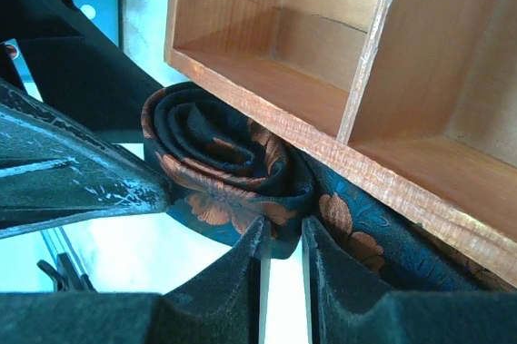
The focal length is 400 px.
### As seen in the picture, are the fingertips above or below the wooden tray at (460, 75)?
The fingertips appear below the wooden tray at (460, 75) in the picture.

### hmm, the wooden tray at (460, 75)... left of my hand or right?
The wooden tray lies to the gripper's right.

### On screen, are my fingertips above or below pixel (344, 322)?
In the picture, the fingertips are above pixel (344, 322).

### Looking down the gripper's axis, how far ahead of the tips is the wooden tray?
The forward offset of the wooden tray from the gripper's fingertips along the gripper's axis is 0.6 centimeters.

